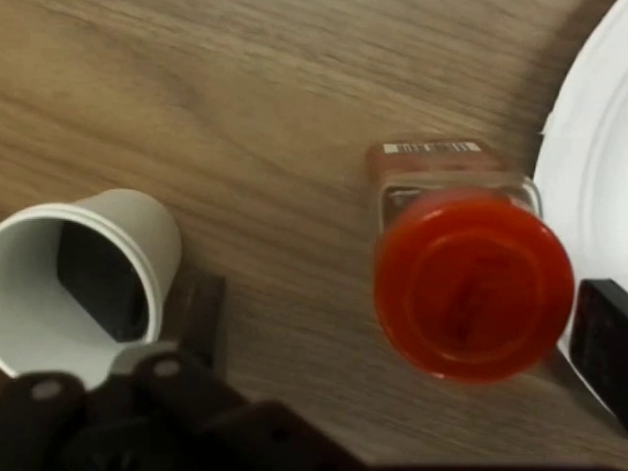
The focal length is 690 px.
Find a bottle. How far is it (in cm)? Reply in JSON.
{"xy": [473, 265], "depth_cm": 15.1}
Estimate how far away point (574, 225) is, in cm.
24.4
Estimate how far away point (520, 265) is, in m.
0.149
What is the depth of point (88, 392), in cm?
11.4
